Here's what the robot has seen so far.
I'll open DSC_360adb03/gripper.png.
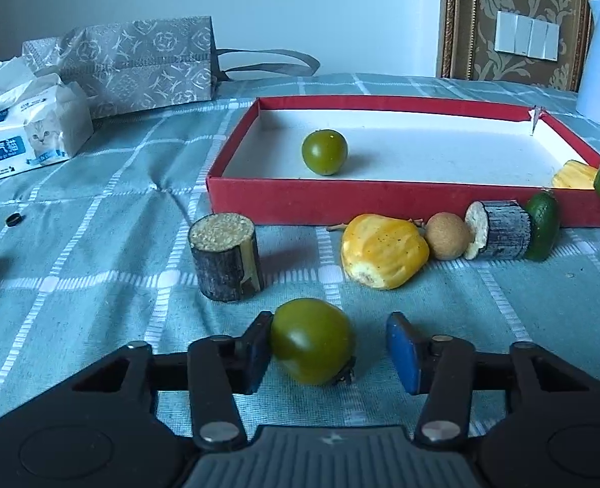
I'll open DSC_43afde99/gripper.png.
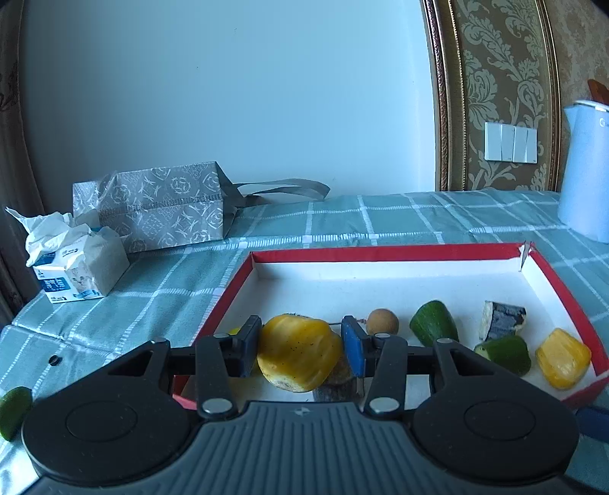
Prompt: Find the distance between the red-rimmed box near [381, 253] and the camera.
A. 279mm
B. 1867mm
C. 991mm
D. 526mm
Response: A

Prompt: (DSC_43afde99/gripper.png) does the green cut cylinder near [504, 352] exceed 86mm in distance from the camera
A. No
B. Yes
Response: B

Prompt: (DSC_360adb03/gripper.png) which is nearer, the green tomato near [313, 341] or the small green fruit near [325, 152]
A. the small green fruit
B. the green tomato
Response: B

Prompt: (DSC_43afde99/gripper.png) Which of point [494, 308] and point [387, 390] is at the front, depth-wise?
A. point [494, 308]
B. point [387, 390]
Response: B

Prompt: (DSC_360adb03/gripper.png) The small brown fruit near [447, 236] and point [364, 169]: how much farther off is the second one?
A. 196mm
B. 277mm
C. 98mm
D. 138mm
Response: C

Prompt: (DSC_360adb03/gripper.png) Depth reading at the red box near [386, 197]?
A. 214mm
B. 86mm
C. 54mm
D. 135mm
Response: A

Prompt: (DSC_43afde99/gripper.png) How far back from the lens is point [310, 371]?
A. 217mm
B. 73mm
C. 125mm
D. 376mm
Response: C

